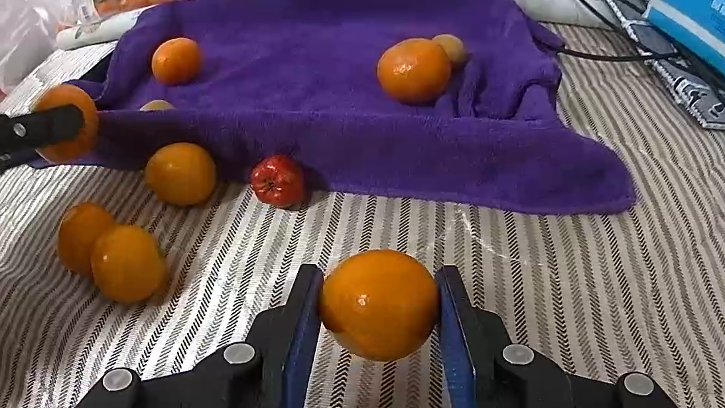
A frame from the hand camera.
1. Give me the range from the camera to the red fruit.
18.0 cm.
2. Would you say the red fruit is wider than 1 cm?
Yes.
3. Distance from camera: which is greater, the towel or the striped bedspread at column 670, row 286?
The towel.
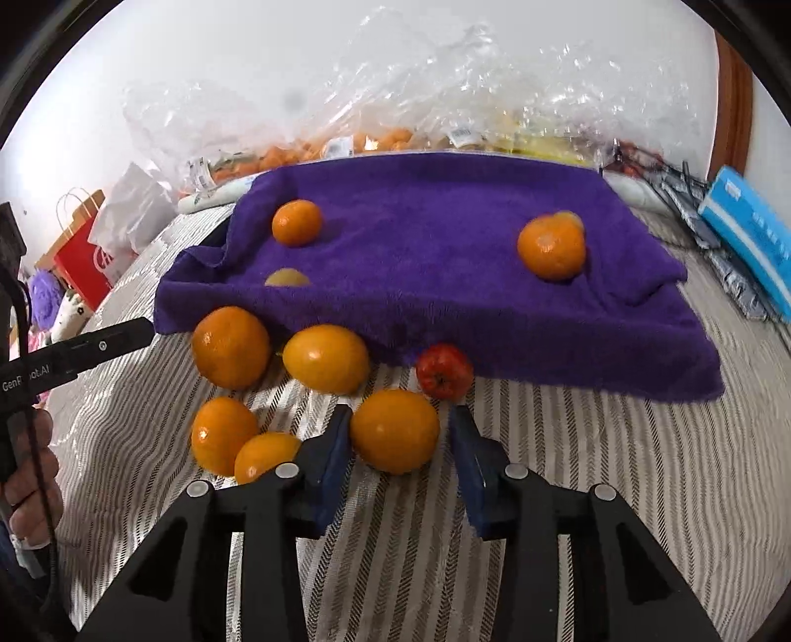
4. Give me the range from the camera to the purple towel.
21.4 cm.
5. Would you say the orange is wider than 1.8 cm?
Yes.
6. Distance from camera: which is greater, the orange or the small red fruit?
The small red fruit.
